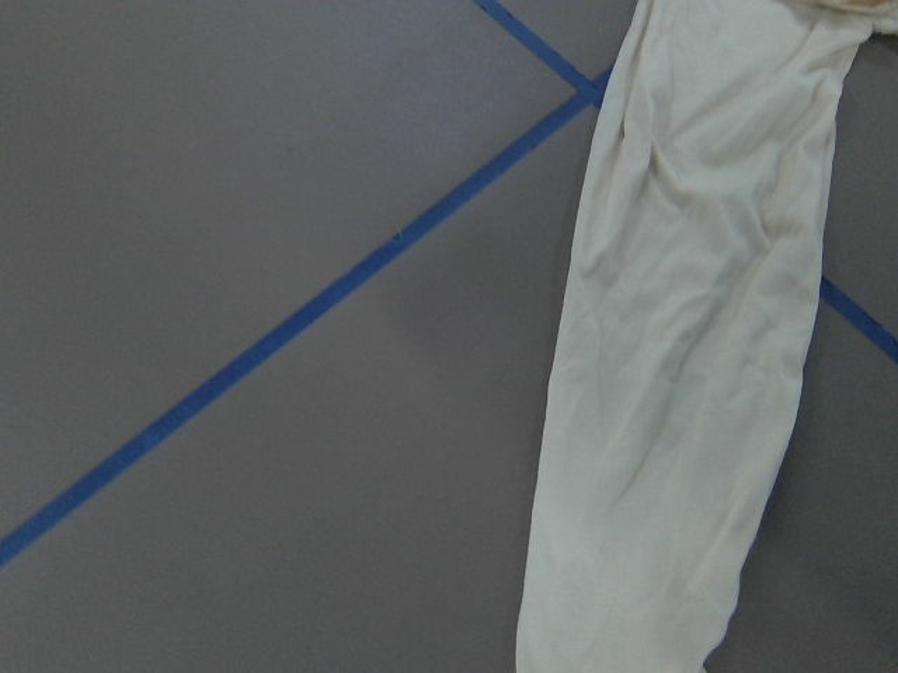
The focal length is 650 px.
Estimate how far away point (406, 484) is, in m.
0.29
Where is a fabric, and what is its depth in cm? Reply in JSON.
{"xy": [691, 297], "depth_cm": 31.1}
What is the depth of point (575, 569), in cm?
27.2
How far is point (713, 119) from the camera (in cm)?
34.1
